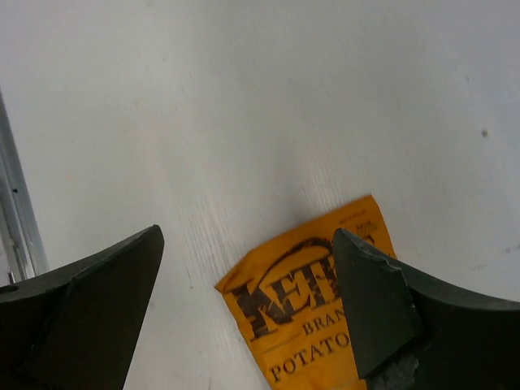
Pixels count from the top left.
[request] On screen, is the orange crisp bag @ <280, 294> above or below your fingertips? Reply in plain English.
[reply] The orange crisp bag @ <280, 294> appears below the fingertips in the 2D image.
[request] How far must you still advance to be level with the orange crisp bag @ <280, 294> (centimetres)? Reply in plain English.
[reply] Looking down the gripper's axis, the fingertips are behind the orange crisp bag @ <280, 294> by 3.1 cm.
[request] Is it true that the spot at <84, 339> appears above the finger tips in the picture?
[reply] No.
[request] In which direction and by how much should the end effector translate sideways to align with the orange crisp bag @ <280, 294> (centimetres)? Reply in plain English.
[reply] The TCP must translate sideways to align with the orange crisp bag @ <280, 294>, by 2.4 cm right.
